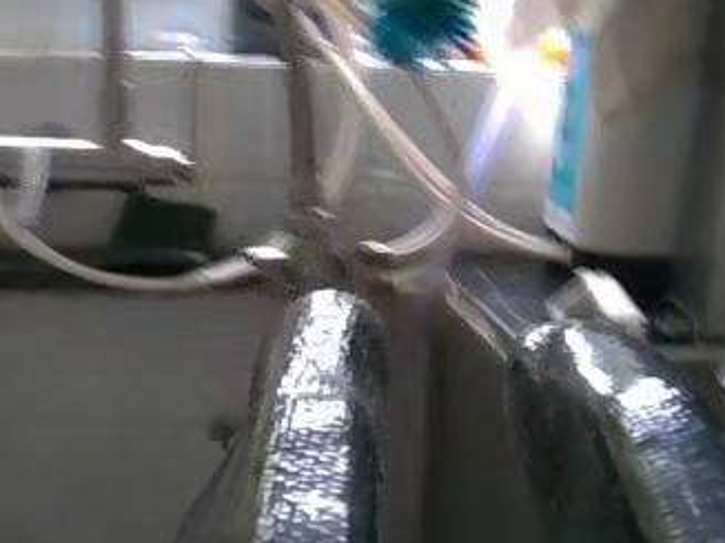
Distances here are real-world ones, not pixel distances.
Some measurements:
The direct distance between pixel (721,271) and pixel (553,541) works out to 0.371 metres.
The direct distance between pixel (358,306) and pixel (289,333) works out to 0.010 metres.
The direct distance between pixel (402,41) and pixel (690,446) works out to 0.391 metres.
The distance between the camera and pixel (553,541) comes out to 0.082 metres.
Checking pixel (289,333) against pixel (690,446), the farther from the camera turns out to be pixel (289,333).
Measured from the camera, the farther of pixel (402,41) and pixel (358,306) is pixel (402,41).
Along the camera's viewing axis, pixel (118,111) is 0.526 metres out.
